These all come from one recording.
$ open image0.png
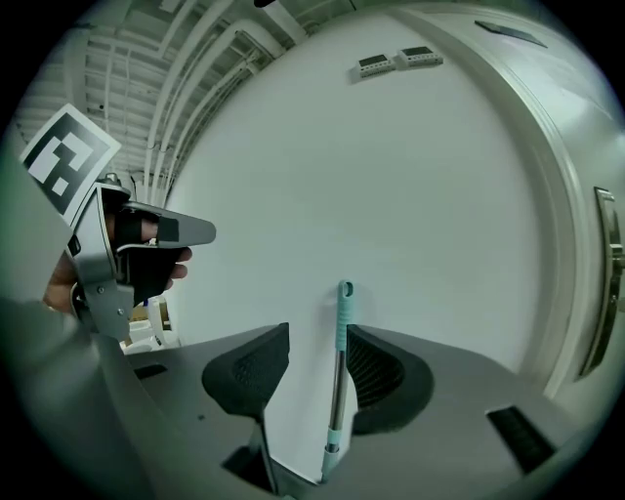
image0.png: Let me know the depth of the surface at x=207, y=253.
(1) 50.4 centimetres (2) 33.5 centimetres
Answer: (1)
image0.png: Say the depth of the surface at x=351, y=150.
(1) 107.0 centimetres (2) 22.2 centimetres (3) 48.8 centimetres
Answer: (2)
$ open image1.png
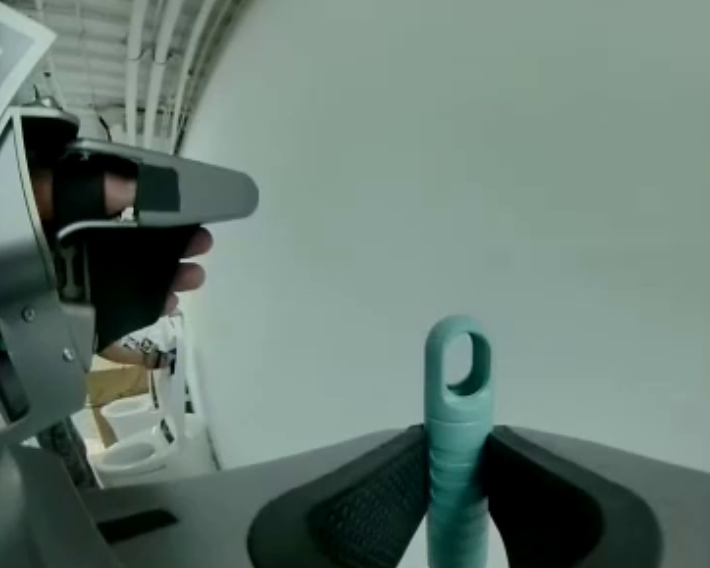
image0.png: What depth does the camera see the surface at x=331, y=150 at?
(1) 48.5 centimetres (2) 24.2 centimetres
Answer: (2)
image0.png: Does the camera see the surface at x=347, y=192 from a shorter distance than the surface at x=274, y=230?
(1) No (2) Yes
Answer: (2)
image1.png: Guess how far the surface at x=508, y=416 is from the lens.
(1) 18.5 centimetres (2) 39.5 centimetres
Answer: (1)
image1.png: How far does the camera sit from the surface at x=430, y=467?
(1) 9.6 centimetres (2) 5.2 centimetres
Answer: (1)
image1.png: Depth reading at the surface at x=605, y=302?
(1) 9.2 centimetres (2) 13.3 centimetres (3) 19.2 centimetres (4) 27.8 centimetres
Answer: (2)
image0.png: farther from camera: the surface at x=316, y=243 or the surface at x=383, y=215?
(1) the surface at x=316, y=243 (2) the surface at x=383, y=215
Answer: (1)
